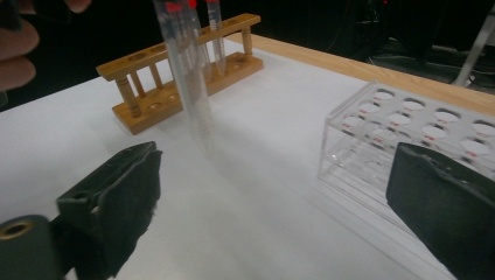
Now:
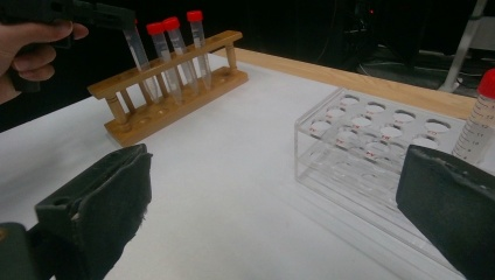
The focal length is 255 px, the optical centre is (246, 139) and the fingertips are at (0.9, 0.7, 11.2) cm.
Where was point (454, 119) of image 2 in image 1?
out of view
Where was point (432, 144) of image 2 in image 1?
[482, 147]
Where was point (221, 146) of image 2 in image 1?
[236, 137]
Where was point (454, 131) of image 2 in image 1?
out of view
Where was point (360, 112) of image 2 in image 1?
[396, 108]
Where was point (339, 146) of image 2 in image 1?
[376, 145]
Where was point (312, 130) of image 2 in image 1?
[345, 125]
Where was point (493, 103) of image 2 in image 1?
out of view
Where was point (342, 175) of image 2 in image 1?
[372, 175]
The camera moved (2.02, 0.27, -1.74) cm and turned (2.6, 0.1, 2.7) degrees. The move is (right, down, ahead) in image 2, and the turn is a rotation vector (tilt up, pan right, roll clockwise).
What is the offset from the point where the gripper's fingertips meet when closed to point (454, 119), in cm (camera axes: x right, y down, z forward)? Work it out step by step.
Match in image 1: out of view, so can't triangulate
Depth by eye ≈ 19.6 cm
Right of the camera ≈ 16.2 cm
Down from the camera ≈ -1.6 cm
Offset = (right, down, depth) - fingertips = (16.2, -1.6, 19.6) - (0.9, 0.7, 11.2) = (15.3, -2.3, 8.4) cm
Would closing now pinch that exact spot? no
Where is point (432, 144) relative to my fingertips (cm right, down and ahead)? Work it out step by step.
Match in image 1: (482, 147)
Lens distortion: small
Without the rotation = (482, 147) rotated by (-2.6, -0.1, -2.7) degrees = (482, 147)
Parallax in x = 482 - 432 = 50 px
Pixels from centre = 482 - 246 = 236 px
Depth = (focal length * move right - pixels from centre * move ahead) / parallax = (255 * 2.02 - 236 * (-1.74)) / 50 = (515.1 - (-410.64)) / 50 = 925.74 / 50 = 18.5 cm
Right of the camera = (x - centre x) * depth / focal length = (432 - 246) * 18.5 / 255 = 13.5 cm
Down from the camera = (y - centre y) * depth / focal length = (144 - 139) * 18.5 / 255 = 0.4 cm
Offset = (right, down, depth) - fingertips = (13.5, 0.4, 18.5) - (0.9, 0.7, 11.2) = (12.6, -0.3, 7.3) cm
Would closing now pinch that exact spot? no
